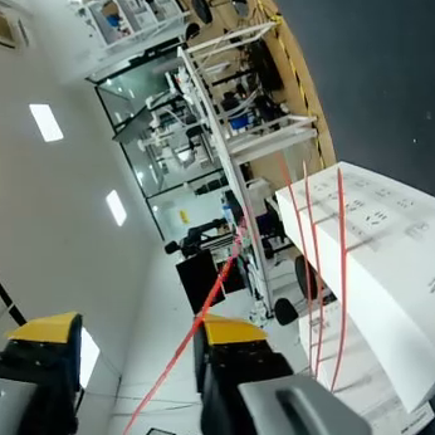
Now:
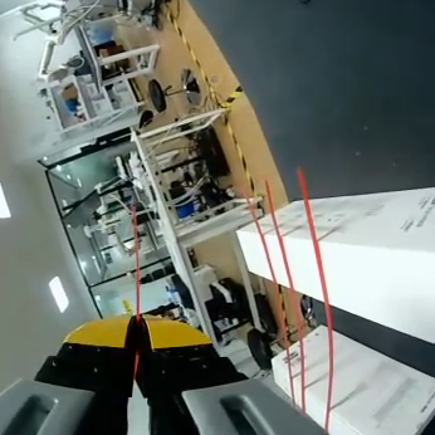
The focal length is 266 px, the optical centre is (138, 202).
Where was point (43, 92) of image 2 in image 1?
[81, 12]
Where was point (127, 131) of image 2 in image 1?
[176, 41]
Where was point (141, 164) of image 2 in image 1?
[190, 78]
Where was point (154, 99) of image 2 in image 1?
[198, 12]
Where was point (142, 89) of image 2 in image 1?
[186, 0]
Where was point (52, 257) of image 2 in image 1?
[107, 171]
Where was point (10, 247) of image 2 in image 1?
[65, 167]
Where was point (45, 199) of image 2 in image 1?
[98, 114]
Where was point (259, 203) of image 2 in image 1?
[313, 122]
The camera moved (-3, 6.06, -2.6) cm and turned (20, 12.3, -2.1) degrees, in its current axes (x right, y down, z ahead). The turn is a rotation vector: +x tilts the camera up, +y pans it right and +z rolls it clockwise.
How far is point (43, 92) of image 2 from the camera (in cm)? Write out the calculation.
Match in image 1: (81, 12)
Lens distortion: too large to triangulate
Estimated depth ≈ 442.1 cm
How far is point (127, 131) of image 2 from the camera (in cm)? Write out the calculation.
Match in image 1: (176, 41)
Lens distortion: too large to triangulate
Estimated depth ≈ 581.8 cm
